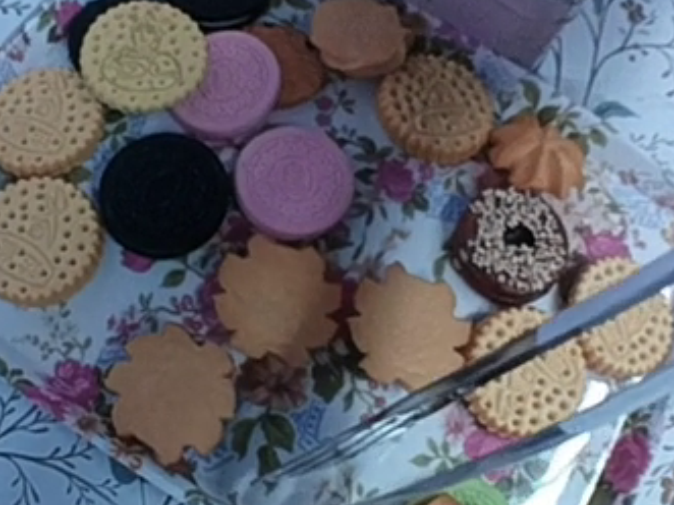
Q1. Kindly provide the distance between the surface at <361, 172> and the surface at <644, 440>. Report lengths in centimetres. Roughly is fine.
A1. 15

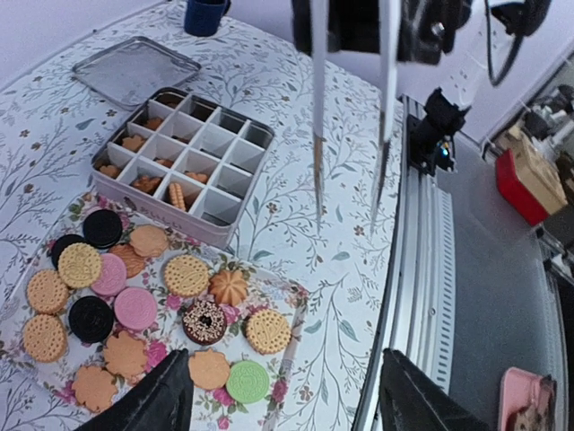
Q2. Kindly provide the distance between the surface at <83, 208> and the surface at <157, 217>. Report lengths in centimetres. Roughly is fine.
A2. 10

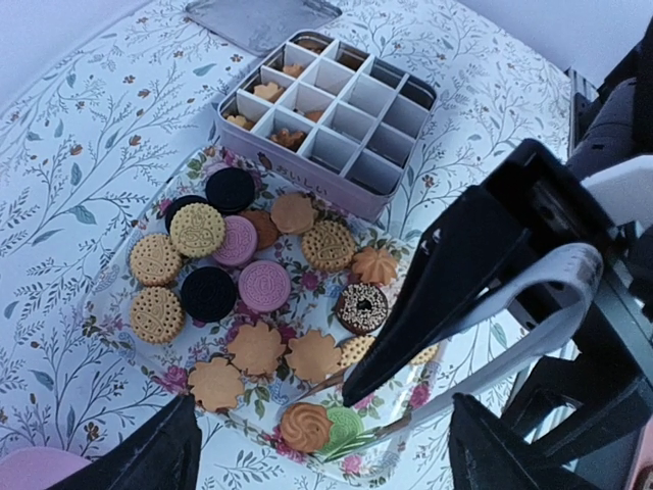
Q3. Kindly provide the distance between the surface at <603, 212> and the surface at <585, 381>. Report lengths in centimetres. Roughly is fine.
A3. 7

